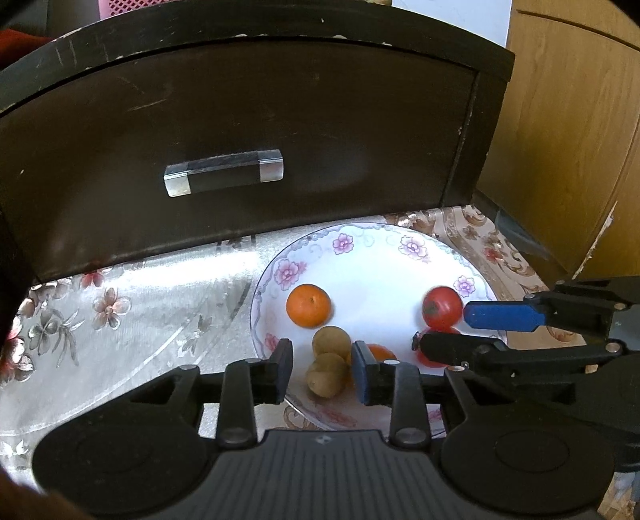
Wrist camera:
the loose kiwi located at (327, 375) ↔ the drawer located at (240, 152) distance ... 17.2 centimetres
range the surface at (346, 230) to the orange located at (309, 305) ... 8.5 centimetres
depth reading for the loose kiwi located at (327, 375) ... 16.4 centimetres
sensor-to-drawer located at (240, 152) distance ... 21.0 centimetres
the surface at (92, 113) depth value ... 14.1 centimetres
